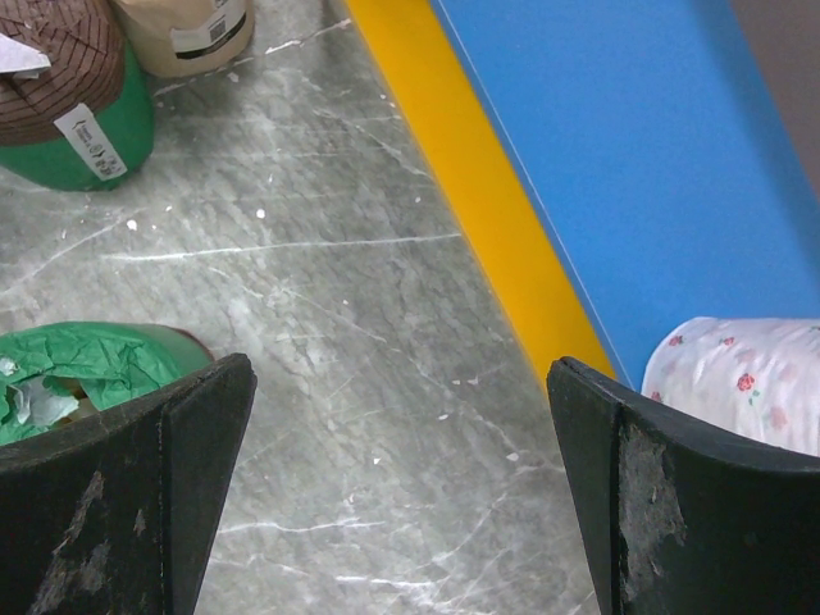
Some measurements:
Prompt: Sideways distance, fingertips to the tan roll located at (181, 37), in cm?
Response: Left 15.6 cm

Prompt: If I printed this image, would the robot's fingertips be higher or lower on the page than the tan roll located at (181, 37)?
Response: Lower

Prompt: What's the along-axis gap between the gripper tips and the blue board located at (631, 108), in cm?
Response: Approx. 21.9 cm

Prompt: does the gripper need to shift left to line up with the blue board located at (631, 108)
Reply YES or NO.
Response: NO

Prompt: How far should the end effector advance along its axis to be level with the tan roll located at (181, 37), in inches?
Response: Approx. 10.4 in

